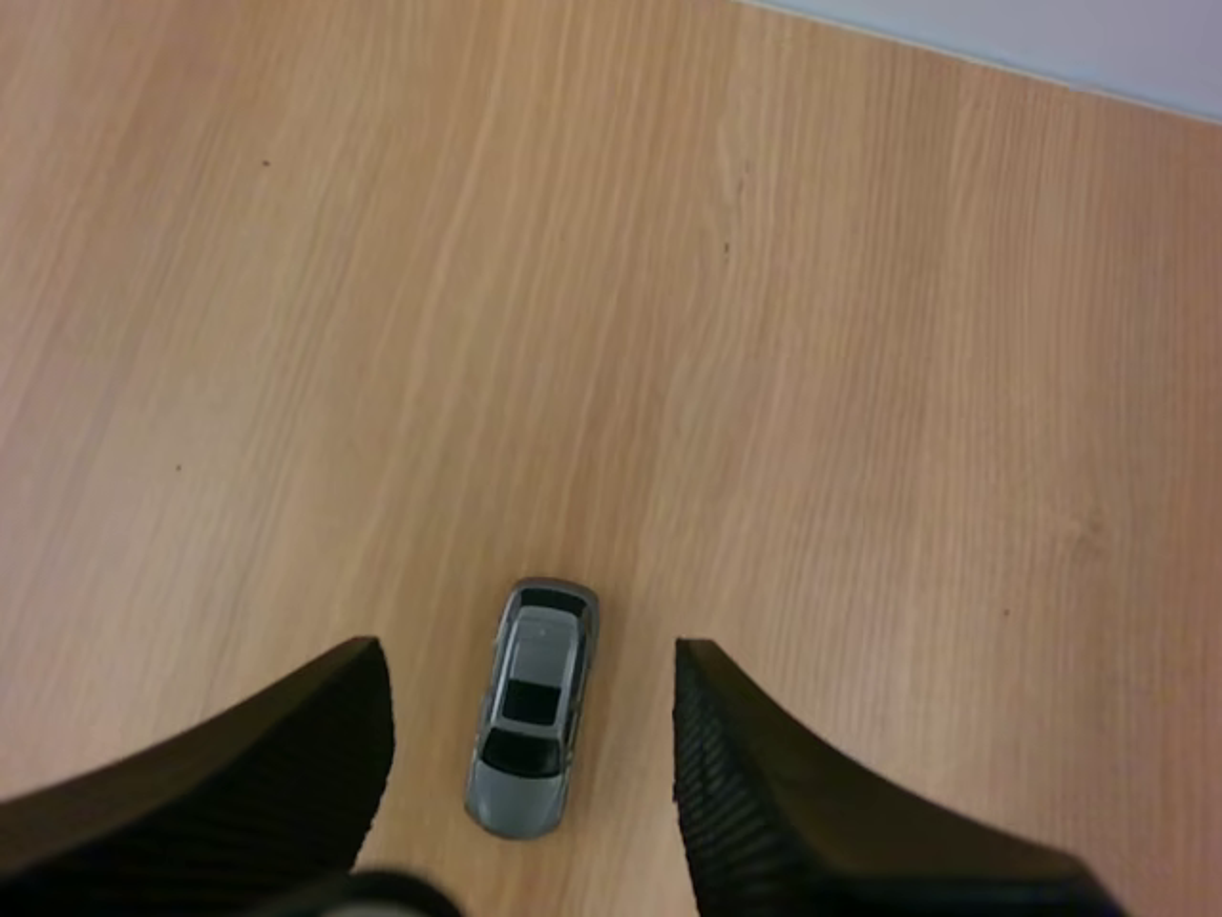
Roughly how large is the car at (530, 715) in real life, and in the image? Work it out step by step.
Physical size ≈ 6.7 cm
Opposite edges: (507, 837), (557, 580)
Size in pixels = √((557 − 507)² + (837 − 580)²) = 262 px
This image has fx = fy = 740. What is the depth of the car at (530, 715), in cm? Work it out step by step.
Depth = focal length × physical size ÷ size in pixels = 740 × 6.7 ÷ 262 = 18.9 cm
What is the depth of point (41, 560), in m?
0.204
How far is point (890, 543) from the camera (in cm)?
22.9
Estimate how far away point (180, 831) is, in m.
0.072
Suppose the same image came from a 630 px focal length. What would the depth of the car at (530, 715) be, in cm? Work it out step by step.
Depth = focal length × physical size ÷ size in pixels = 630 × 6.7 ÷ 262 = 16.1 cm
